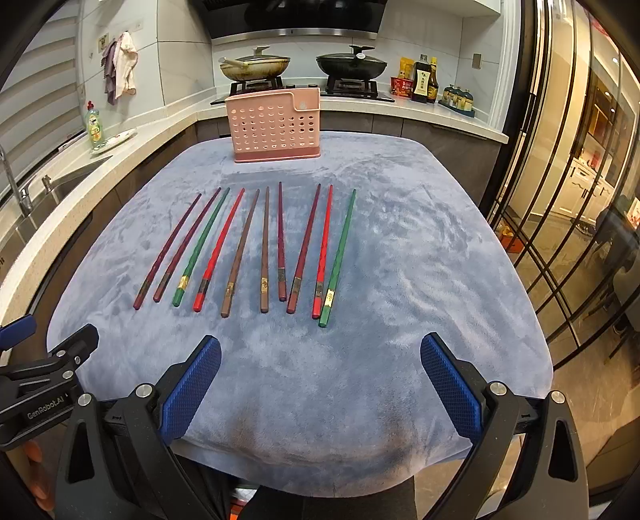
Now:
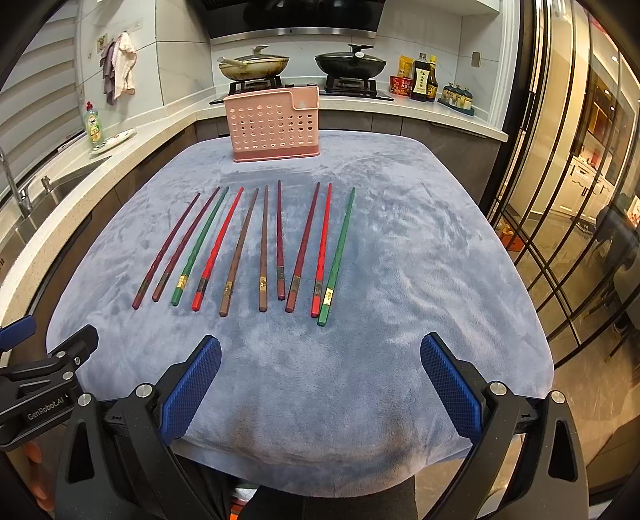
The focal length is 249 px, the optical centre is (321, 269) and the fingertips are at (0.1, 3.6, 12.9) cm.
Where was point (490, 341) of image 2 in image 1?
[489, 342]
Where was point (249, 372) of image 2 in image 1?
[250, 373]
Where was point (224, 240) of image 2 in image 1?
[225, 241]
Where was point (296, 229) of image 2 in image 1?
[297, 230]
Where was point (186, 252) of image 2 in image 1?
[187, 253]
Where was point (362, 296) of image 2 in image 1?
[363, 297]
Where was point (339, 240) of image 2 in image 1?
[340, 242]
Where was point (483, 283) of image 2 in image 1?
[483, 284]
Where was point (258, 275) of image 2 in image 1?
[259, 276]
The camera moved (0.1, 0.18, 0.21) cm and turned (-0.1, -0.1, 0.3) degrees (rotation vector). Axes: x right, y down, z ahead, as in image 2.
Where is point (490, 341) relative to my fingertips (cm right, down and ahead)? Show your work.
In image 1: (489, 342)
Lens distortion: too large to triangulate
Depth by eye: about 19.9 cm
Right of the camera: about 16.9 cm
Down from the camera: about 7.2 cm
Offset = (right, down, depth) - fingertips = (16.9, 7.2, 19.9) - (0.1, 3.6, 12.9) = (16.8, 3.6, 7.0) cm
Between the fingers? no
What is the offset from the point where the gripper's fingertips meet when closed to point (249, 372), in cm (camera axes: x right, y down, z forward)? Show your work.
In image 1: (250, 373)
Lens distortion: small
Corrected for the turn = (250, 373) rotated by (0.1, 0.1, -0.3) degrees = (251, 373)
Parallax in x = 251 - 249 = 2 px, too small to triangulate
Depth by eye: about 18.8 cm
Right of the camera: about -6.0 cm
Down from the camera: about 8.6 cm
Offset = (right, down, depth) - fingertips = (-6.0, 8.6, 18.8) - (0.1, 3.6, 12.9) = (-6.1, 5.0, 5.9) cm
Between the fingers? no
